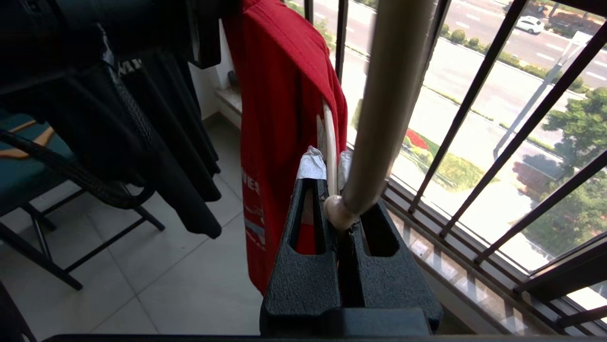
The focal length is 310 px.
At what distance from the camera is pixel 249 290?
1.290 metres

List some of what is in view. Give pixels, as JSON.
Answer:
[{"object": "garment", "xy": [280, 95]}, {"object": "chair", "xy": [29, 166]}, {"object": "hanger", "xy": [330, 143]}]
